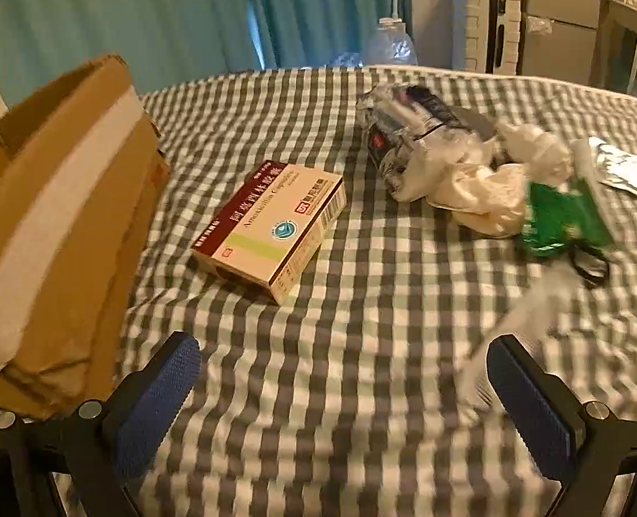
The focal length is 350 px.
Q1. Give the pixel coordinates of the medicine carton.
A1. 273,219

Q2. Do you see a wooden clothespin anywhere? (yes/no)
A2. No

